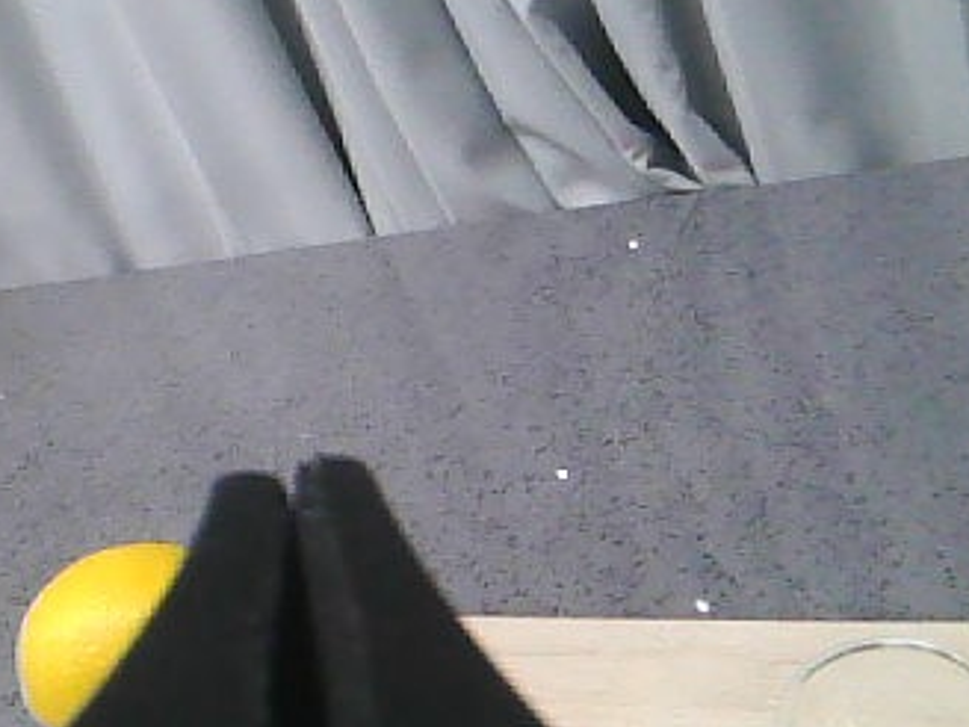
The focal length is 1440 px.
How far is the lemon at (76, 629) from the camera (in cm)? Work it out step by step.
Physical size ~ 6.4 cm
Edges: (26, 701), (139, 543)
Size in the image = sqrt((139 - 26)**2 + (701 - 543)**2) = 194 px
Distance from the camera = focal length * physical size / size in the image = 1440 * 6.4 / 194 = 47.5 cm
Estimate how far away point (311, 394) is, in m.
0.726
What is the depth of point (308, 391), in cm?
73.0
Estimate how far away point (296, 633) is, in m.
0.093
